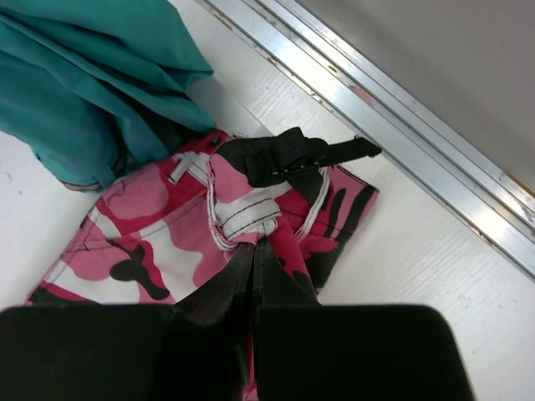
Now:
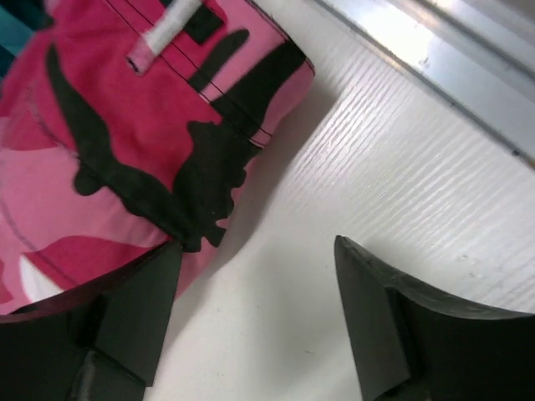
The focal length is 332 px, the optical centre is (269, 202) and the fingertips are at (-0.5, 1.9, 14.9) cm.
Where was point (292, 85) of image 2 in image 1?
[369, 205]
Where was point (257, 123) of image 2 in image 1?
[351, 233]
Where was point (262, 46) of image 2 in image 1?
[353, 194]
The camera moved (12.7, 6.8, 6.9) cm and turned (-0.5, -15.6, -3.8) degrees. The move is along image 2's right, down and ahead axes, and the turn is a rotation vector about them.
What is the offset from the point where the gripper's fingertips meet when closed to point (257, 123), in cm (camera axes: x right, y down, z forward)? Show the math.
Match in image 1: (351, 233)
Lens distortion: small
With the camera's turn undone = (351, 233) rotated by (0.5, 15.6, 3.8) degrees = (454, 243)
Parallax in x = 454 - 257 = 197 px
Pixels from centre = 454 - 269 = 185 px
Depth = (focal length * move right - pixels from centre * move ahead) / parallax = (332 * 12.7 - 185 * 6.9) / 197 = (4216.4 - 1276.5) / 197 = 2939.9 / 197 = 14.9 cm
Right of the camera = (x - centre x) * depth / focal length = (257 - 269) * 14.9 / 332 = -0.5 cm
Down from the camera = (y - centre y) * depth / focal length = (123 - 202) * 14.9 / 332 = -3.5 cm
From the fingertips = (right, down, depth) - fingertips = (-0.5, -3.5, 14.9) - (-0.5, 1.9, 14.9) = (0.0, -5.4, 0.0) cm
Between the fingers? no
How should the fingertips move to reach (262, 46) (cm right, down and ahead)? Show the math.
Match in image 1: (353, 194)
Lens distortion: small
With the camera's turn undone = (353, 194) rotated by (0.5, 15.6, 3.8) degrees = (460, 199)
Parallax in x = 460 - 262 = 198 px
Pixels from centre = 460 - 269 = 191 px
Depth = (focal length * move right - pixels from centre * move ahead) / parallax = (332 * 12.7 - 191 * 6.9) / 198 = (4216.4 - 1317.9) / 198 = 2898.5 / 198 = 14.6 cm
Right of the camera = (x - centre x) * depth / focal length = (262 - 269) * 14.6 / 332 = -0.3 cm
Down from the camera = (y - centre y) * depth / focal length = (46 - 202) * 14.6 / 332 = -6.9 cm
From the fingertips = (right, down, depth) - fingertips = (-0.3, -6.9, 14.6) - (-0.5, 1.9, 14.9) = (0.2, -8.8, -0.3) cm
Between the fingers? no
